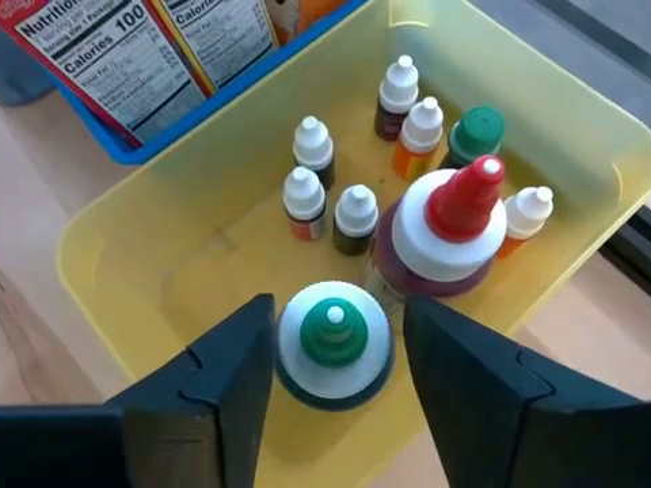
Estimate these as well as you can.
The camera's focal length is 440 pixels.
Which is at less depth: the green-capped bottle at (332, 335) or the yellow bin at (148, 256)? the green-capped bottle
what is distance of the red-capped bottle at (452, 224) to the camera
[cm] 10.5 cm
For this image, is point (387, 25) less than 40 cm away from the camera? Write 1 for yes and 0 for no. 1
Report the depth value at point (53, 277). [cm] 21.1 cm
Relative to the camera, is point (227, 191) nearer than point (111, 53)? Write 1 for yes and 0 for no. 0
